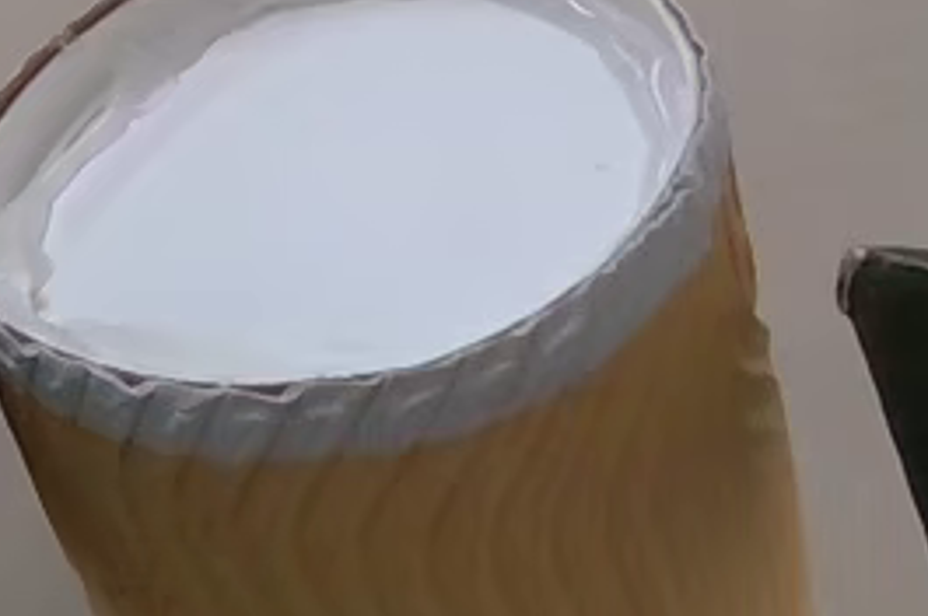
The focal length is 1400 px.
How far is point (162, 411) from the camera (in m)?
0.080
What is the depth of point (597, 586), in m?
0.083
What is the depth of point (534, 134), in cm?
9.4
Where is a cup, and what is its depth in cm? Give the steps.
Position in the image: (348, 246)
Edge pixels: (36, 481), (763, 334)
Size in pixels = sqrt((763 - 36)^2 + (481 - 334)^2) = 742 px
Real size: about 5.0 cm
Depth = focal length * real size / size in pixels = 1400 * 5.0 / 742 = 9.4 cm
